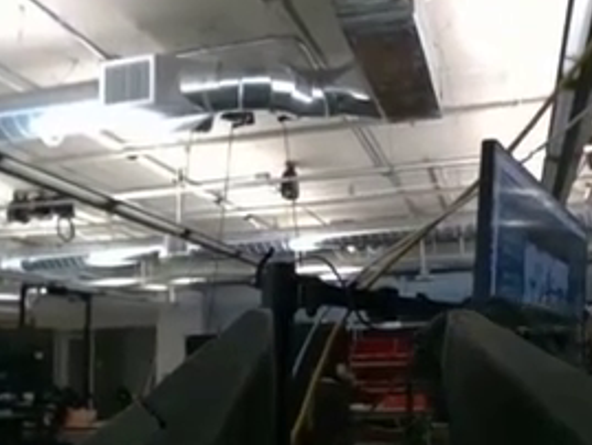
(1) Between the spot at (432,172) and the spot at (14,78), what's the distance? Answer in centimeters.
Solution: about 315.1 cm
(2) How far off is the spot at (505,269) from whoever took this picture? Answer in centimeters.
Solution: about 91.9 cm
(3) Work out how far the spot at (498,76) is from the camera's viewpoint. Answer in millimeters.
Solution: about 4137 mm
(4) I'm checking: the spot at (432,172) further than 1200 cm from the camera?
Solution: no
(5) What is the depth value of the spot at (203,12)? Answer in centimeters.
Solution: about 368.9 cm
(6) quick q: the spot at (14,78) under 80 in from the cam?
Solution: no
